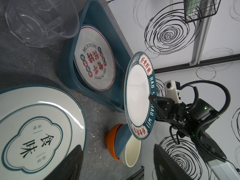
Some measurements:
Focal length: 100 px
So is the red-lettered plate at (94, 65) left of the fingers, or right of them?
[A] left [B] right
[A] left
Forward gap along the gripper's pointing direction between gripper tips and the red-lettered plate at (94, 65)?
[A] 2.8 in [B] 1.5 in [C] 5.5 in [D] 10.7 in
[D] 10.7 in
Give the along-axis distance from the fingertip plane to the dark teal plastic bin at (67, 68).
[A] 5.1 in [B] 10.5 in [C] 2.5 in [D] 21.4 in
[A] 5.1 in
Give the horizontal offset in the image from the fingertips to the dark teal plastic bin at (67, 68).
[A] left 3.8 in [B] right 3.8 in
[A] left 3.8 in
